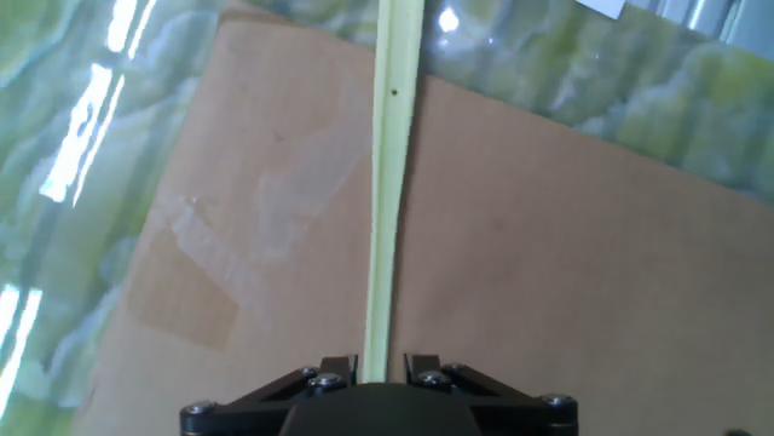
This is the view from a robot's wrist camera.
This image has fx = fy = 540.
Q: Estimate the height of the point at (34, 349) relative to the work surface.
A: 0.000 m
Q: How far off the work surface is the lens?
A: 0.294 m
